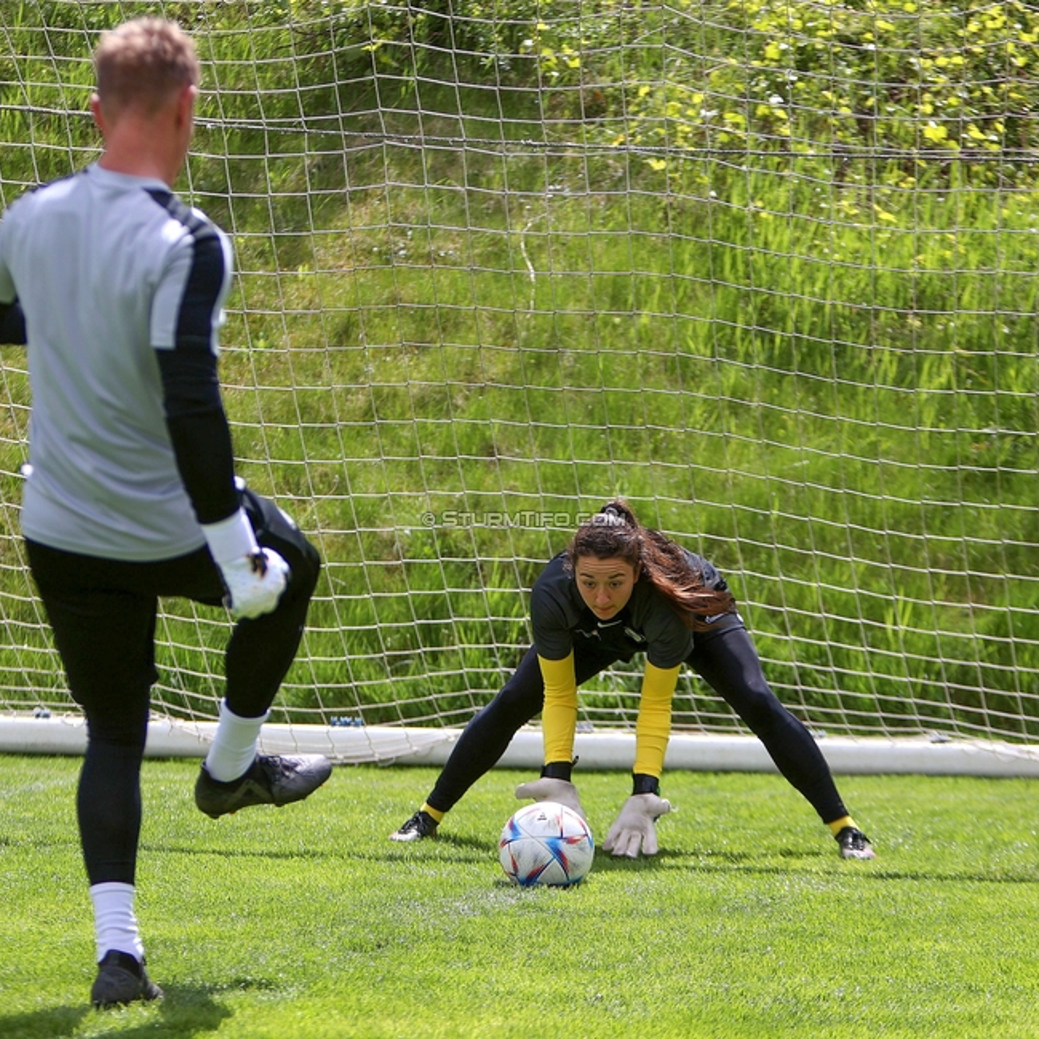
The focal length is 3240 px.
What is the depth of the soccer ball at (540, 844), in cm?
947.7
